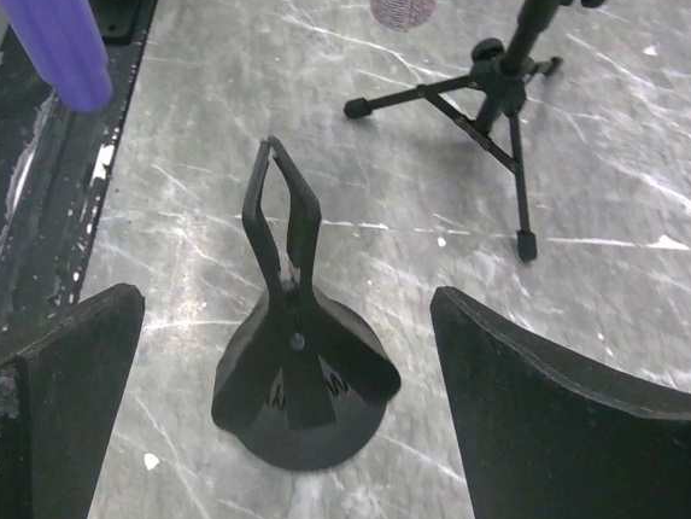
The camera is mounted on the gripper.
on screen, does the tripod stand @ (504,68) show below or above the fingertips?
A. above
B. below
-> A
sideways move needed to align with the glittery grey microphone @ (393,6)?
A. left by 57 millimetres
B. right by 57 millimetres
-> B
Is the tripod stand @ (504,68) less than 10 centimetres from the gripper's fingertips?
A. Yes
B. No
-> B
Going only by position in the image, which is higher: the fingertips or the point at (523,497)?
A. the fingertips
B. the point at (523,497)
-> A
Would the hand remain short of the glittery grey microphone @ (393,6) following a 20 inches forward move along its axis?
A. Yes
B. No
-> B
